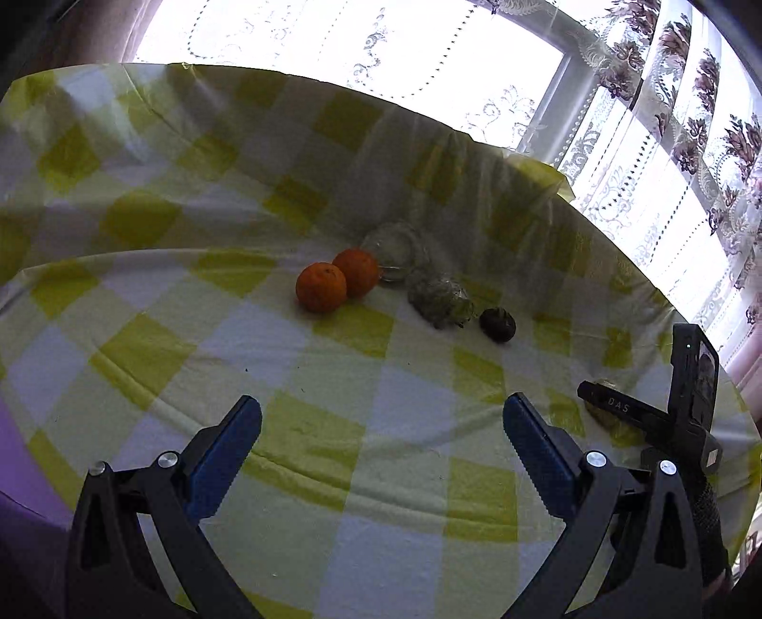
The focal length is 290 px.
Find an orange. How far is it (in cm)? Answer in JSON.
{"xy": [361, 272], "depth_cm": 23.6}
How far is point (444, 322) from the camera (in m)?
0.266
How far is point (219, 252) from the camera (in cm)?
21.5
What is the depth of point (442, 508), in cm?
13.8
